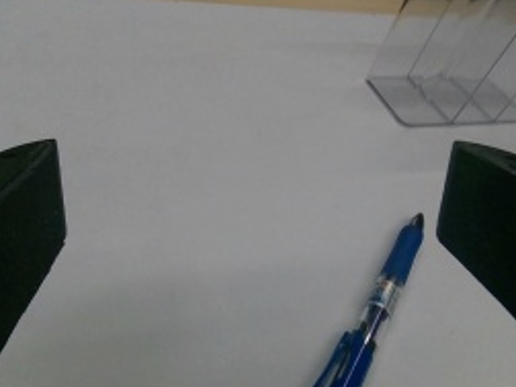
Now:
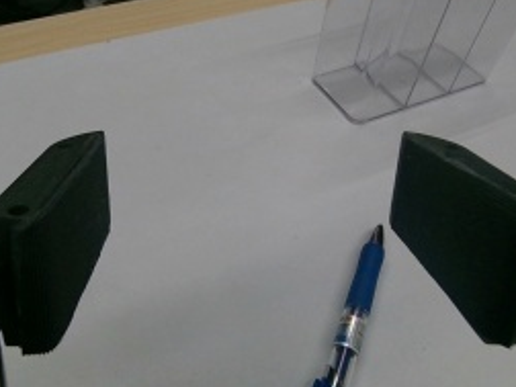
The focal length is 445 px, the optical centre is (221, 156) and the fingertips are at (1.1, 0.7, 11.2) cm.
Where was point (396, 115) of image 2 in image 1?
[443, 128]
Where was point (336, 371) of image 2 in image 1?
[370, 327]
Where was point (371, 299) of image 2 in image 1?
[407, 273]
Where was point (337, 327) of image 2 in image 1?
[372, 290]
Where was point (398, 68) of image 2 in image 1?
[449, 90]
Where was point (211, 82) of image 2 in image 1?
[269, 59]
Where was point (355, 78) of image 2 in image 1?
[407, 88]
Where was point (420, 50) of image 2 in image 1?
[473, 80]
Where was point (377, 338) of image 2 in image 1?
[408, 313]
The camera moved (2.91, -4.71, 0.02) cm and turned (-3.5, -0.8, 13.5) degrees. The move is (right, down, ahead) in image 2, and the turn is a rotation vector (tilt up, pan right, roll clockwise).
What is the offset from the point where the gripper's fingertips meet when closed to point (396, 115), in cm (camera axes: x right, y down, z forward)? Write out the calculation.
Same point in image 1: (443, 128)
Lens distortion: small
Corrected for the turn = (443, 128) rotated by (3.5, 0.8, -13.5) degrees = (437, 48)
Shift in y = 48 − 115 = -67 px
Pixels from centre = 48 − 156 = -108 px
Depth = (focal length × move down − pixels from centre × move ahead) / shift = (445 × (-4.71) − (-108) × 0.02) / (-67) = (-2095.95 − (-2.16)) / (-67) = -2093.79 / (-67) = 31.3 cm
Right of the camera = (x − centre x) × depth / focal length = (396 − 221) × 31.3 / 445 = 12.3 cm
Down from the camera = (y − centre y) × depth / focal length = (115 − 156) × 31.3 / 445 = -2.9 cm
Offset = (right, down, depth) − fingertips = (12.3, -2.9, 31.3) − (1.1, 0.7, 11.2) = (11.2, -3.6, 20.1) cm
If I closed now, would that point be between the fingertips? no
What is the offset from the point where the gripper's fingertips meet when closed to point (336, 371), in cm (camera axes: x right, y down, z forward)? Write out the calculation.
Same point in image 1: (370, 327)
Lens distortion: small
Corrected for the turn = (370, 327) rotated by (3.5, 0.8, -13.5) degrees = (406, 258)
Shift in y = 258 − 371 = -113 px
Pixels from centre = 258 − 156 = 102 px
Depth = (focal length × move down − pixels from centre × move ahead) / shift = (445 × (-4.71) − 102 × 0.02) / (-113) = (-2095.95 − 2.04) / (-113) = -2097.99 / (-113) = 18.6 cm
Right of the camera = (x − centre x) × depth / focal length = (336 − 221) × 18.6 / 445 = 4.8 cm
Down from the camera = (y − centre y) × depth / focal length = (371 − 156) × 18.6 / 445 = 9.0 cm
Offset = (right, down, depth) − fingertips = (4.8, 9.0, 18.6) − (1.1, 0.7, 11.2) = (3.7, 8.3, 7.4) cm
If I closed now, would that point be between the fingertips? no
